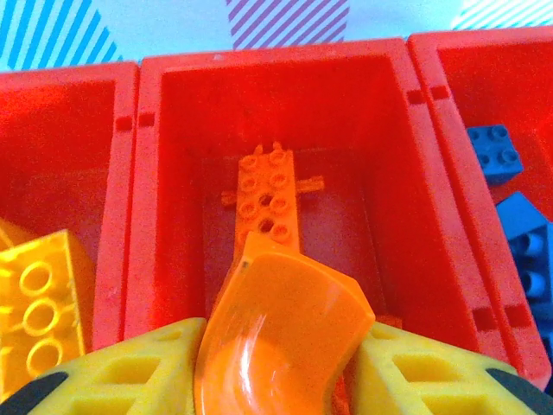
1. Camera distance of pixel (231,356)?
74 mm or so.
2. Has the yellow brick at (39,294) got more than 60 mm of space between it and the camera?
Yes
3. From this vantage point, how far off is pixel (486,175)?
About 187 mm from the camera.
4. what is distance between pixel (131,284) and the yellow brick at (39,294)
I get 54 mm.
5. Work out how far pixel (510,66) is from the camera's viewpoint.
That's 161 mm.
